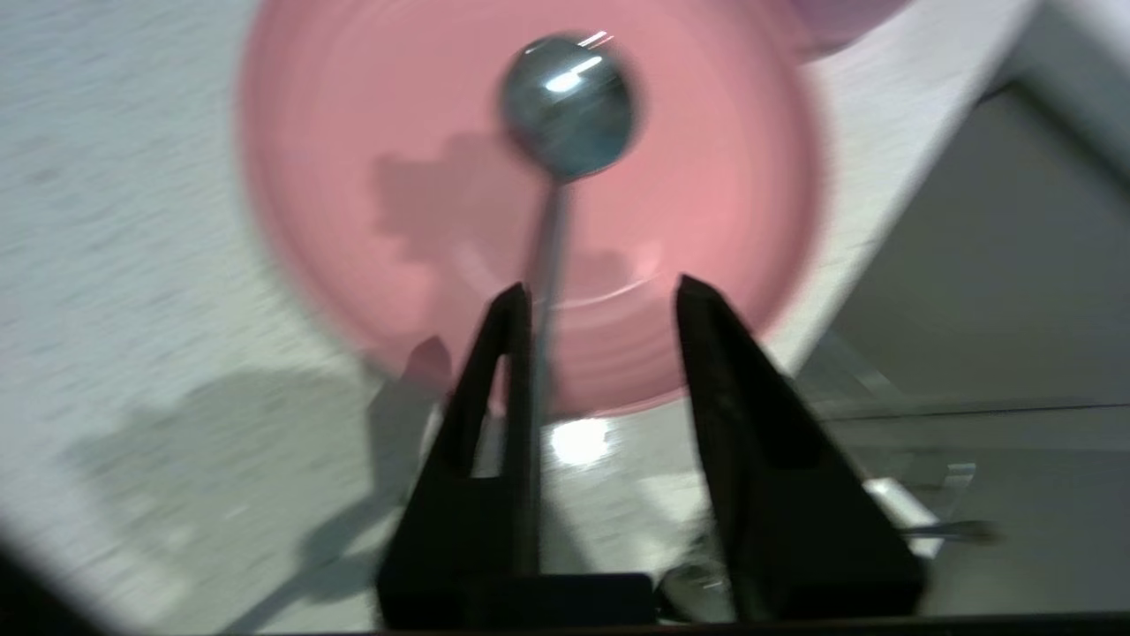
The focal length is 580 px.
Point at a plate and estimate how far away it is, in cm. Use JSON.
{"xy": [705, 177], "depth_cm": 21.4}
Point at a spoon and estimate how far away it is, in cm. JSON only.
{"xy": [568, 107], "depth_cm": 20.5}
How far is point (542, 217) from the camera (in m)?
0.20
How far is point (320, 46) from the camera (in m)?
0.19
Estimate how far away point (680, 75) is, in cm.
21.8
